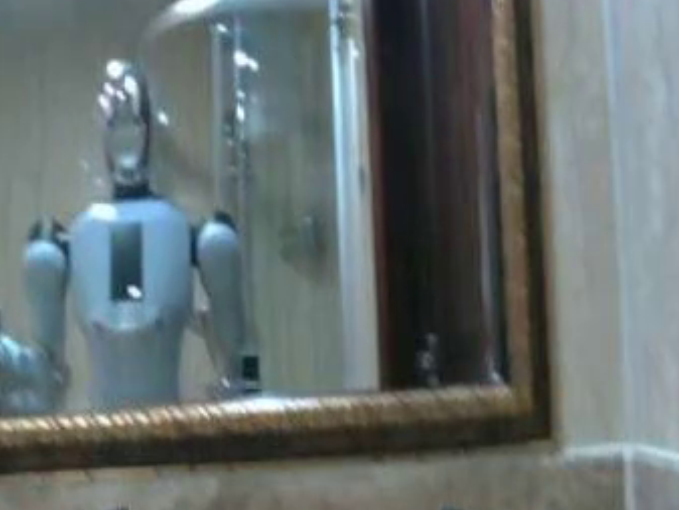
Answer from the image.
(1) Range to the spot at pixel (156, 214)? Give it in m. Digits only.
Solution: 1.438
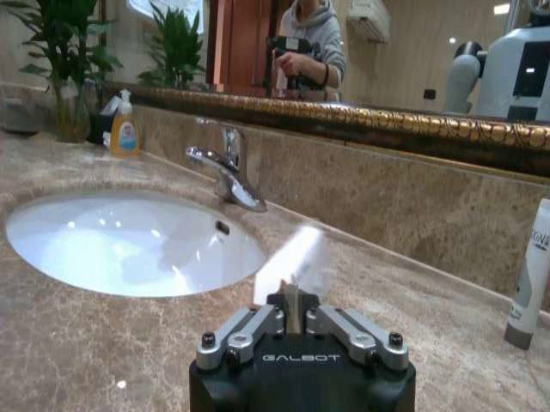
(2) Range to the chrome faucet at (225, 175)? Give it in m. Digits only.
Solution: 0.565
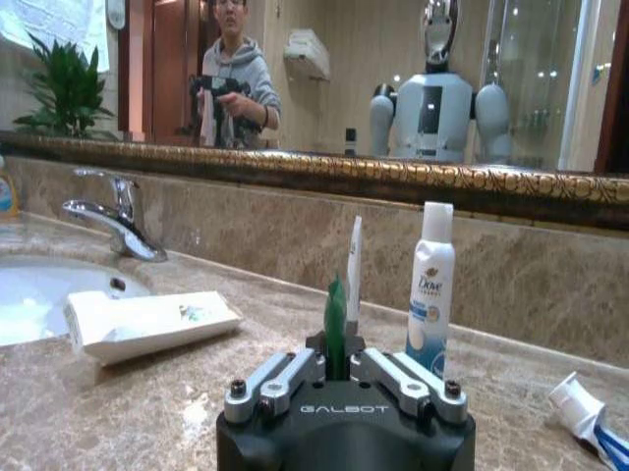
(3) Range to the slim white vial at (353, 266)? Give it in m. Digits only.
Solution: 0.411
